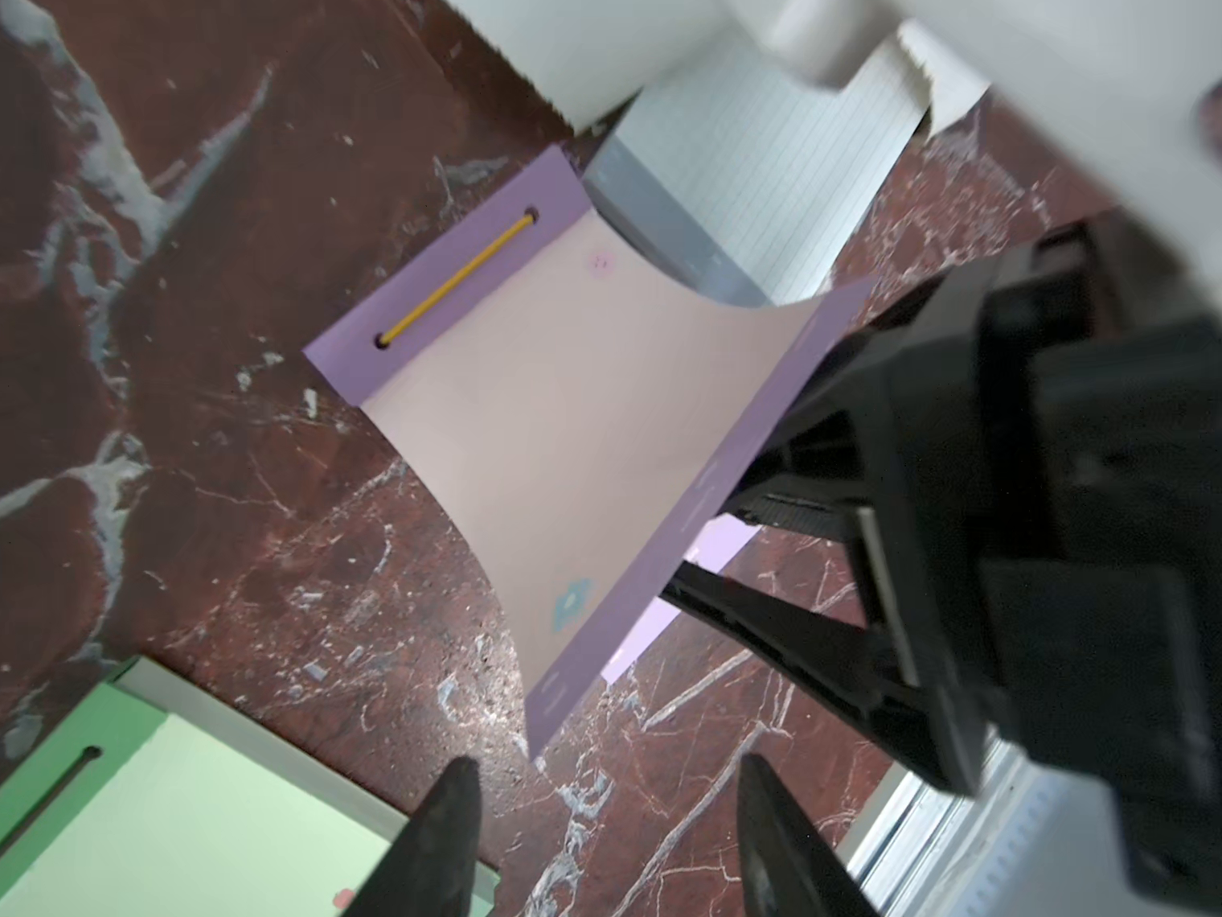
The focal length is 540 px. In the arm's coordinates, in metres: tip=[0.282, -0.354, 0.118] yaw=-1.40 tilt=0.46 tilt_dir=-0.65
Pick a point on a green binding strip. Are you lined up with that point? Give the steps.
Green binding strip: pixel (57, 780)
Spot straight below the gripper: (504, 574)
Error right in the picture ≈ -0.121 m
Error up in the picture ≈ -0.033 m
Picture right, in the arm's axes = (cos(yaw), sin(yaw)) = (cos(-1.40), sin(-1.40)) = (0.170, -0.985)
Picture up, in the arm's axes = (-sin(yaw), cos(yaw)) = (0.985, 0.170)
Move = error right * picture right + error up * picture up = -0.121 * (0.170, -0.985) + (-0.033) * (0.985, 0.170) = (-0.053, 0.114) m
Target = tip + move = (0.282, -0.354) + (-0.053, 0.114) = (0.229, -0.240) m
Length of the move = sqrt((-0.053)^2 + 0.114^2) = 0.126 m
Lined up (within 0.02 m)? 0.126 >= 0.02, so no
